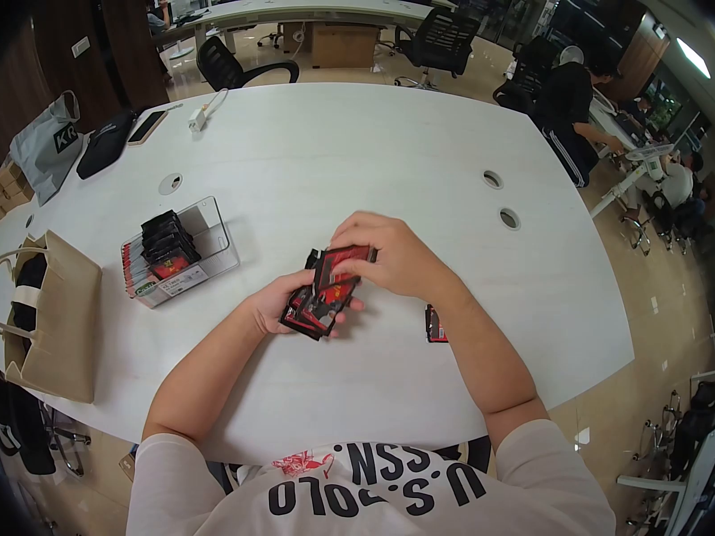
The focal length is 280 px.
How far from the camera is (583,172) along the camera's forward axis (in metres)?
1.305

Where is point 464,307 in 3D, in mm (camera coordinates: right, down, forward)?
(127, 47, 305)

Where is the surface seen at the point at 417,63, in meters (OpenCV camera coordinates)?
(0.475, -1.672, 1.733)

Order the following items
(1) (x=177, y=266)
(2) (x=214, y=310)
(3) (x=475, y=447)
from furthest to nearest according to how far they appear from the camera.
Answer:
(3) (x=475, y=447) → (2) (x=214, y=310) → (1) (x=177, y=266)

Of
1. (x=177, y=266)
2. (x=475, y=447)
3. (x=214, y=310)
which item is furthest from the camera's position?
(x=475, y=447)

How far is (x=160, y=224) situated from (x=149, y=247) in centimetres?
4.1

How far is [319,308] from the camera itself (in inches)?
13.75

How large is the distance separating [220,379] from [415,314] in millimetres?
316

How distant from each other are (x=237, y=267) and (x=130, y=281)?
0.652 ft

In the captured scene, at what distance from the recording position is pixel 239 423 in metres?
0.332

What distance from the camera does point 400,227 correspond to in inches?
11.81

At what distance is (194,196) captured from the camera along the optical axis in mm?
500

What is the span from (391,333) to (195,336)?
0.313 metres

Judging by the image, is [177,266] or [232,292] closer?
[177,266]

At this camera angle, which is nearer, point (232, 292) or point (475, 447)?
point (232, 292)

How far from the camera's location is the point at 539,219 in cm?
57.5

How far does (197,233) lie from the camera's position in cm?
45.8

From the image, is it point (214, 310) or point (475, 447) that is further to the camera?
point (475, 447)

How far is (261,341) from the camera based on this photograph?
0.378 m

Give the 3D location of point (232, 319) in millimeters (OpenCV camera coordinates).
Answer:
(-178, 73, 356)

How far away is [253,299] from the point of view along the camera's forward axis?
14.55 inches

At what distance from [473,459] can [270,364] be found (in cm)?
48.4

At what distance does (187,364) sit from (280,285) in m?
0.177
